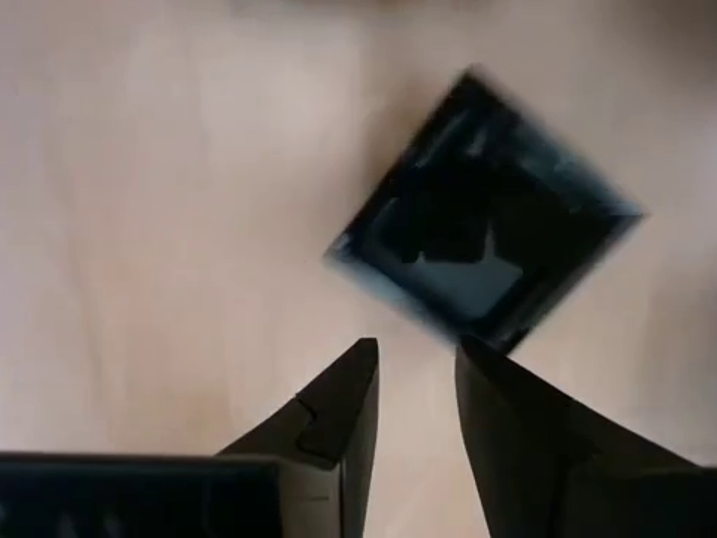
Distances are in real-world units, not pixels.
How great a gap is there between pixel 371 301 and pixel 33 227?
0.363 ft

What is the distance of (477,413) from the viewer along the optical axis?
0.070 m

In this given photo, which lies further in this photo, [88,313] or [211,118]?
[88,313]

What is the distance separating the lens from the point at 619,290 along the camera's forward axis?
15.6 cm

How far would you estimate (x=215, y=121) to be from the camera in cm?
14.2

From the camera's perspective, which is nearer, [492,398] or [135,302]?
[492,398]

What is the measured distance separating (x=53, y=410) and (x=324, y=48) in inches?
6.22

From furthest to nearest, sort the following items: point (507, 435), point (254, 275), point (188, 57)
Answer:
point (254, 275), point (188, 57), point (507, 435)

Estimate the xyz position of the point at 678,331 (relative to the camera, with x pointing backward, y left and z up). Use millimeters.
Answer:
(-159, -106, -21)

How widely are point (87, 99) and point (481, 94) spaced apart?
0.376 ft

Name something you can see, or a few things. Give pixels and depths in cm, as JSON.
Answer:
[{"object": "square plate", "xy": [487, 232], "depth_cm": 15.1}]

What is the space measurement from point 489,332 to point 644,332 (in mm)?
51

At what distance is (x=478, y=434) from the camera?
0.069 m

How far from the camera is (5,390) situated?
17.3cm

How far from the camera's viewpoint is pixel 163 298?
16.0cm

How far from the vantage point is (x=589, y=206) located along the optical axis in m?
0.148

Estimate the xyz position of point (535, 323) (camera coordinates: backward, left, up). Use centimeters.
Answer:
(-16.1, -5.9, -1.8)

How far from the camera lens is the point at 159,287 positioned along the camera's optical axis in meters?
0.159
